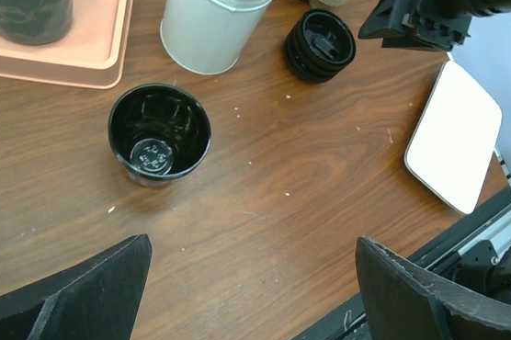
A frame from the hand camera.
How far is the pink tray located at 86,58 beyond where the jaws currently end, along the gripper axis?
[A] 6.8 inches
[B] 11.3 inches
B
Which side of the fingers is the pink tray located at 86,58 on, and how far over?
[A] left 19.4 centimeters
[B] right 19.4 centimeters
A
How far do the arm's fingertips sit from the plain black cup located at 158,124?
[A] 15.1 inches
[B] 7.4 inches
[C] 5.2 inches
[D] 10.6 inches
D
